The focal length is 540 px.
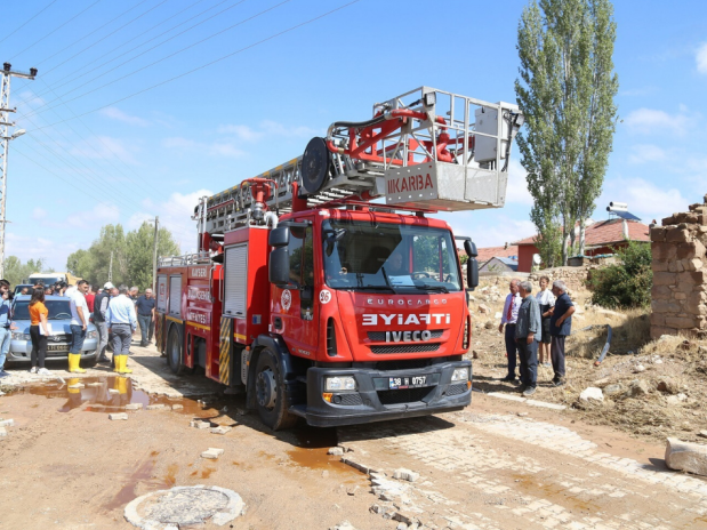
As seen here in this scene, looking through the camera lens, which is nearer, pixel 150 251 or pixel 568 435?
pixel 568 435

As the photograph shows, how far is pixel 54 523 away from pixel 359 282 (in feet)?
11.2

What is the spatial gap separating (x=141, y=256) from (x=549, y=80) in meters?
49.2

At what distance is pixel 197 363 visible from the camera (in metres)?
9.34

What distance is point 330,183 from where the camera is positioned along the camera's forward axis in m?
7.44

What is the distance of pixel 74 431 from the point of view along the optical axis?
253 inches

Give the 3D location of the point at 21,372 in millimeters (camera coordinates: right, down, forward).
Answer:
(-6404, 2080, 10455)

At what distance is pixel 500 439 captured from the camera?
20.3 feet

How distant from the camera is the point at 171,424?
269 inches

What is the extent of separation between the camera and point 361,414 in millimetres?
5610

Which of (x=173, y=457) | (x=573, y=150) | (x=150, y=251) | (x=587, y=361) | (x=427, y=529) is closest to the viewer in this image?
(x=427, y=529)

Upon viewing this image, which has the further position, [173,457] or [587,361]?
[587,361]

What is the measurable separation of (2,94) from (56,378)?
71.3 feet

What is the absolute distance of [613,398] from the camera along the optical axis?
764 cm

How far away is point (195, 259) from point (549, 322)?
6131 millimetres

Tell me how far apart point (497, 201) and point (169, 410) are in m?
5.30

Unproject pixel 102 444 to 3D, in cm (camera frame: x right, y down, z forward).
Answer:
(-272, 194, 587)

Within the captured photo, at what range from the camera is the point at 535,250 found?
3795 centimetres

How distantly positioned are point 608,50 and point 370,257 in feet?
86.0

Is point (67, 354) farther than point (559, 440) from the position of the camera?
Yes

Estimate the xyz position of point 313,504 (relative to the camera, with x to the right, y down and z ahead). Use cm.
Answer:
(-32, 191, 434)

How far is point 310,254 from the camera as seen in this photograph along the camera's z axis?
6.04 meters

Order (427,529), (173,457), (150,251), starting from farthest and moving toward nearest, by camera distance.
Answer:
(150,251) → (173,457) → (427,529)
